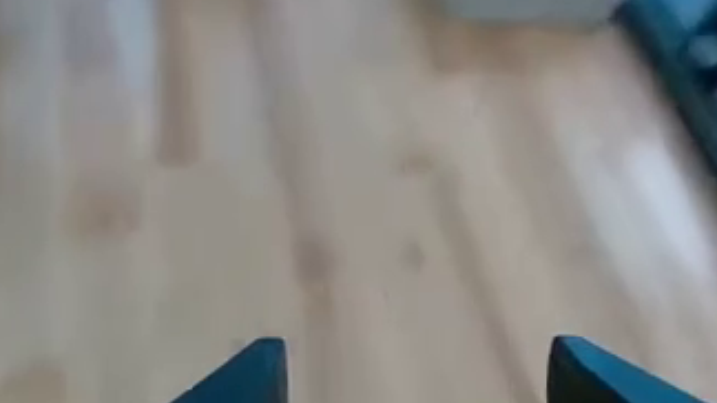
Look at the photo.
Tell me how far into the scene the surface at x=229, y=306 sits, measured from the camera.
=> 432 millimetres
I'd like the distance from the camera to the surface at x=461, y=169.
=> 538 millimetres
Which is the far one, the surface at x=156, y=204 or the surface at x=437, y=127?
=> the surface at x=437, y=127
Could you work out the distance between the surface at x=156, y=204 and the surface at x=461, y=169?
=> 221 millimetres
